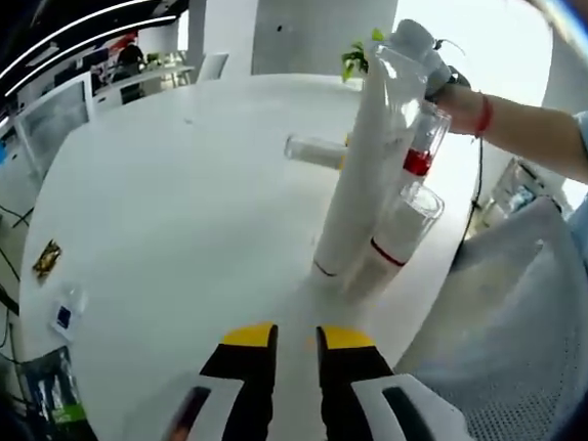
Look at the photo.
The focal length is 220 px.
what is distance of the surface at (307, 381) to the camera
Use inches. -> 5.2in
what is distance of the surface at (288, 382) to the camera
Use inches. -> 5.2in
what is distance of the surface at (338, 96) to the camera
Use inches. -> 30.5in
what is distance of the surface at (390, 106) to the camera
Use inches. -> 3.0in
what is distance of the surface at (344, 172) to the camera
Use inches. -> 4.2in
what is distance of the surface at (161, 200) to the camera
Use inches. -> 9.9in
